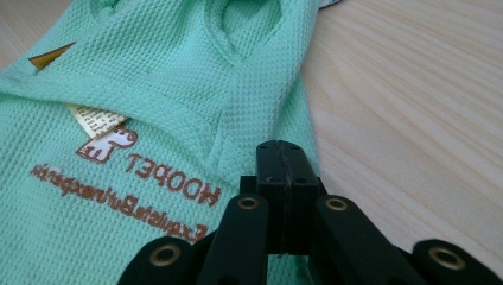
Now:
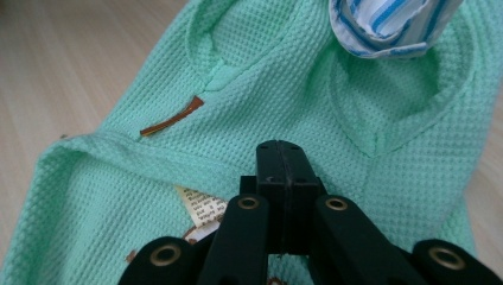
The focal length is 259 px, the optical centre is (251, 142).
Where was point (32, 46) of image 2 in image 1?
out of view
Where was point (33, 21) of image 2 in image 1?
out of view
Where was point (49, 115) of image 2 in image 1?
out of view
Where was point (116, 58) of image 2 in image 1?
out of view
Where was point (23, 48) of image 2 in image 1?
out of view
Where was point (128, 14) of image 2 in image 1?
out of view
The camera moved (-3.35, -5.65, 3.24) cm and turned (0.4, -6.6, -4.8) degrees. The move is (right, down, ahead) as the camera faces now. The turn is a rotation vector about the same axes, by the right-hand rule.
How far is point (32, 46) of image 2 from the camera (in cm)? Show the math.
Match in image 1: out of view, so can't triangulate
Depth by eye ≈ 17.1 cm
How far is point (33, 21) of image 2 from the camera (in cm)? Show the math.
Match in image 1: out of view, so can't triangulate
Depth by eye ≈ 18.3 cm
